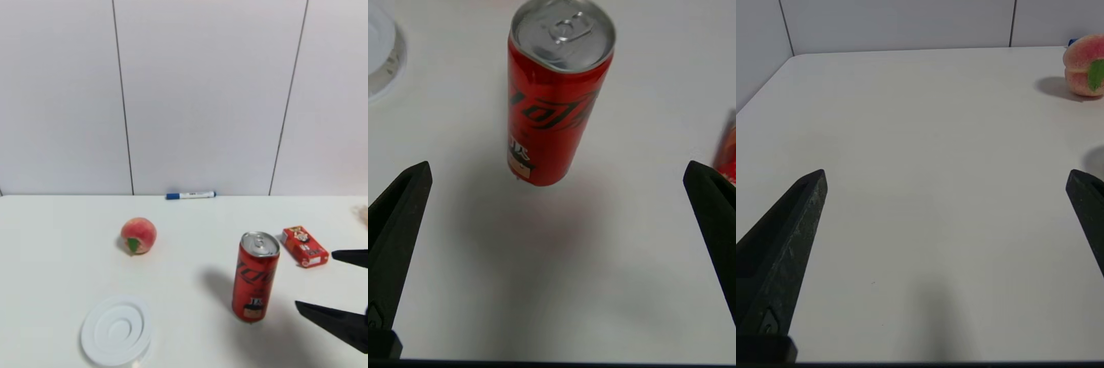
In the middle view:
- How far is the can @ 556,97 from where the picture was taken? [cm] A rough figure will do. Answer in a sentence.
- The can @ 556,97 has a depth from the camera of 17 centimetres.
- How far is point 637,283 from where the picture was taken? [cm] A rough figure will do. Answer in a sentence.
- Point 637,283 has a depth from the camera of 27 centimetres.
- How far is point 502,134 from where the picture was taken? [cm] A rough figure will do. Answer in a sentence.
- Point 502,134 has a depth from the camera of 31 centimetres.
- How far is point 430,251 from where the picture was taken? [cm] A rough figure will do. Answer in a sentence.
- Point 430,251 has a depth from the camera of 26 centimetres.
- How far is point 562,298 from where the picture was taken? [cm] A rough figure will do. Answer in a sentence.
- Point 562,298 has a depth from the camera of 26 centimetres.
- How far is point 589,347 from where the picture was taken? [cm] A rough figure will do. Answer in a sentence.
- Point 589,347 has a depth from the camera of 25 centimetres.
